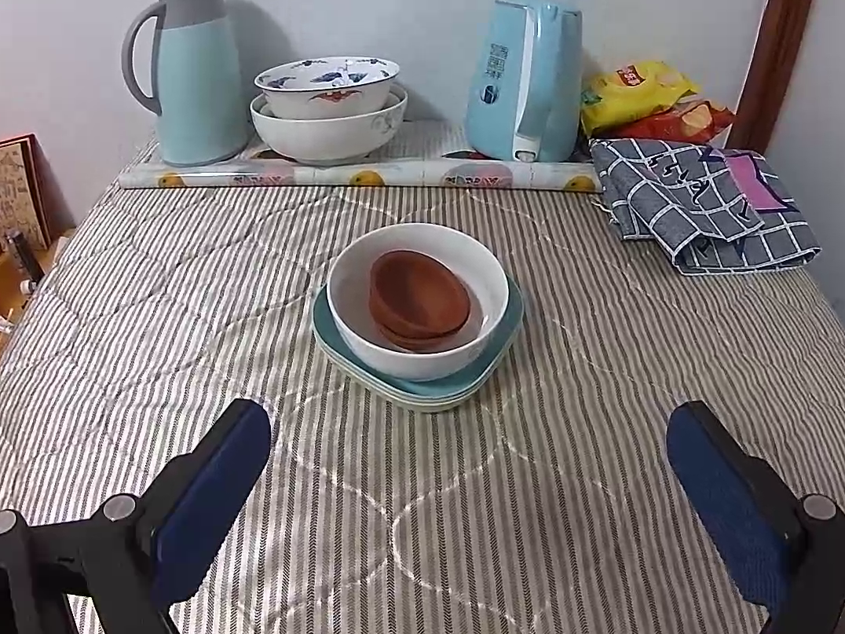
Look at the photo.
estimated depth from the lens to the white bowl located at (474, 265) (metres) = 0.355
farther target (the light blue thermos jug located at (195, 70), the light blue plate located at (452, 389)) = light blue thermos jug
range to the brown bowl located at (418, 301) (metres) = 0.336
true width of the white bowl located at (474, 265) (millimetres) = 119
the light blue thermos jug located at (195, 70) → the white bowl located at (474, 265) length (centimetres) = 42.1
